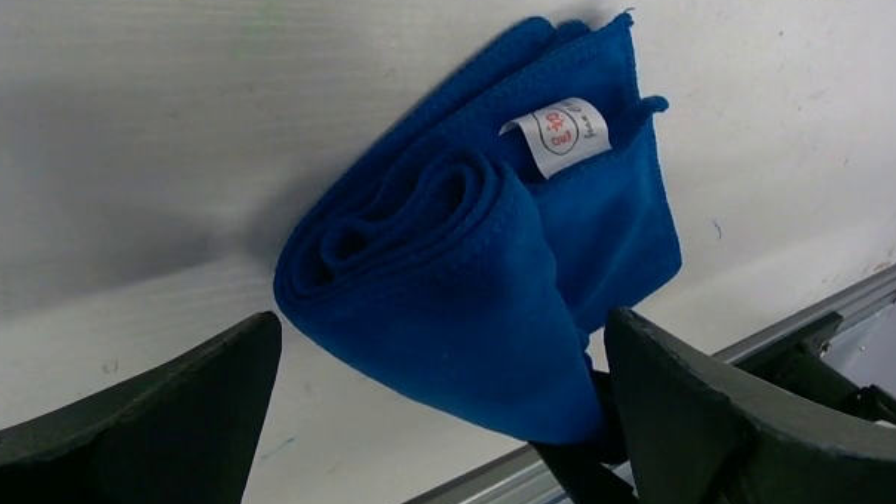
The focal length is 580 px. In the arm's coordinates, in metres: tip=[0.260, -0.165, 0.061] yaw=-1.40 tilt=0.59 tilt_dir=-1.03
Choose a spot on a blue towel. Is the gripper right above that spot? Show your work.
Blue towel: pixel (457, 274)
Going straight down, the gripper lands at: (430, 299)
Gap right in the picture: about 0.007 m
Gap up in the picture: about 0.006 m
Picture right, in the arm's axes = (cos(yaw), sin(yaw)) = (cos(-1.40), sin(-1.40)) = (0.170, -0.985)
Picture up, in the arm's axes = (-sin(yaw), cos(yaw)) = (0.985, 0.170)
Move = gap right * picture right + gap up * picture up = 0.007 * (0.170, -0.985) + 0.006 * (0.985, 0.170) = (0.007, -0.006) m
New position = tip + move = (0.260, -0.165) + (0.007, -0.006) = (0.267, -0.171) m
Distance to move = sqrt(0.007^2 + (-0.006)^2) = 0.009 m
Lined up (within 0.02 m)? 0.009 < 0.02, so yes
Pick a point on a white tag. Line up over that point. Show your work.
White tag: pixel (565, 132)
Going straight down, the gripper lands at: (430, 299)
Gap right in the picture: about 0.059 m
Gap up in the picture: about 0.023 m
Picture right, in the arm's axes = (cos(yaw), sin(yaw)) = (cos(-1.40), sin(-1.40)) = (0.170, -0.985)
Picture up, in the arm's axes = (-sin(yaw), cos(yaw)) = (0.985, 0.170)
Move = gap right * picture right + gap up * picture up = 0.059 * (0.170, -0.985) + 0.023 * (0.985, 0.170) = (0.033, -0.054) m
New position = tip + move = (0.260, -0.165) + (0.033, -0.054) = (0.293, -0.219) m
Distance to move = sqrt(0.033^2 + (-0.054)^2) = 0.063 m
Lined up already (within 0.02 m)? 0.063 >= 0.02, so no
